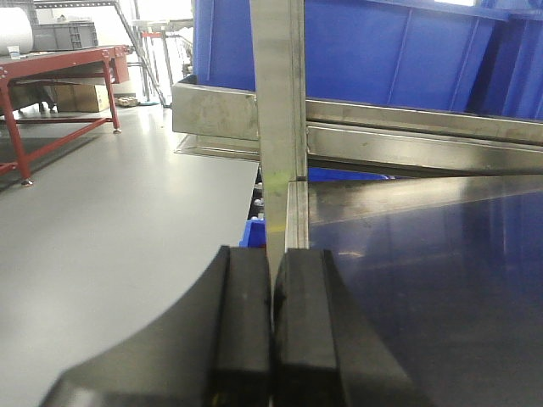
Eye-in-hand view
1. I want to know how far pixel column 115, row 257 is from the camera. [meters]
about 1.83 meters
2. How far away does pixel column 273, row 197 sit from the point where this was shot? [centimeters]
about 59 centimeters
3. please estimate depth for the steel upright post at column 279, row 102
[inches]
about 21 inches
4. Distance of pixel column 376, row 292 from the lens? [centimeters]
about 33 centimeters
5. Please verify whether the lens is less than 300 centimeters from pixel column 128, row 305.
yes
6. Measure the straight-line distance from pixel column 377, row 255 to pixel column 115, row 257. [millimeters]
about 1648 millimeters
